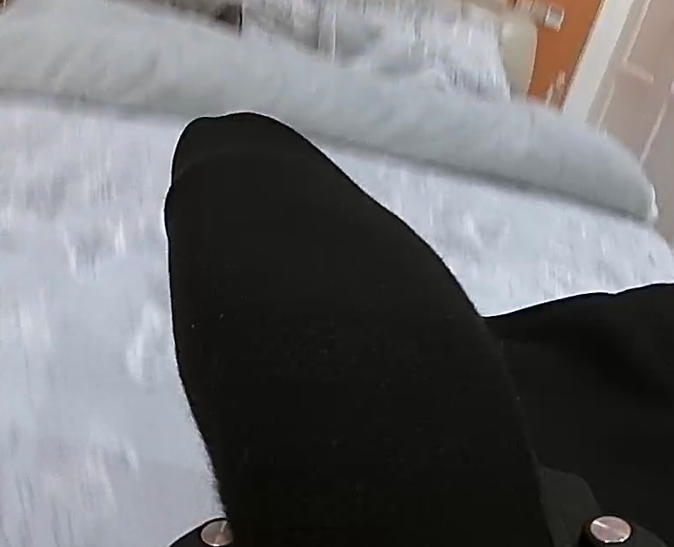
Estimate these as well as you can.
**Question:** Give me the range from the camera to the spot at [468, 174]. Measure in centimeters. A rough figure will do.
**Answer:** 107 cm

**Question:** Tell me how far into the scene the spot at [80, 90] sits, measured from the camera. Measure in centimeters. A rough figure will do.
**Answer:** 95 cm

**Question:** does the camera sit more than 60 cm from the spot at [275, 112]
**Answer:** yes

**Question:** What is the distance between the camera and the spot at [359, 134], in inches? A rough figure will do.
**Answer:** 41 in

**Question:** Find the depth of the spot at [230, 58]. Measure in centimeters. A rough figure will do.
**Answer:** 102 cm

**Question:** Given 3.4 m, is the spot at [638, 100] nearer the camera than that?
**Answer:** yes

